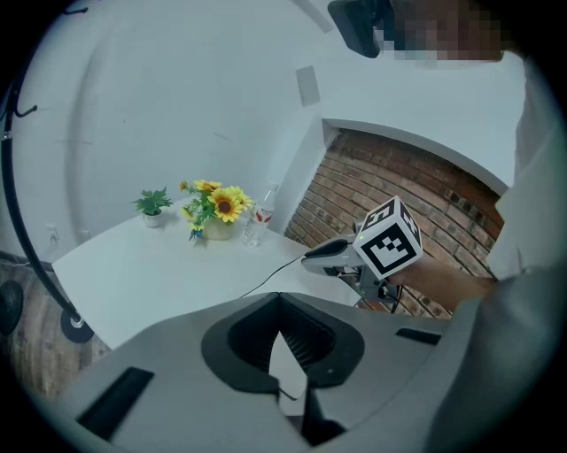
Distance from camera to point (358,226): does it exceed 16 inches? nope
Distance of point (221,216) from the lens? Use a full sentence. Point (221,216) is at a depth of 12.5 inches.
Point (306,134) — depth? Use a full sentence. In this image, the depth of point (306,134) is roughly 25.9 inches.
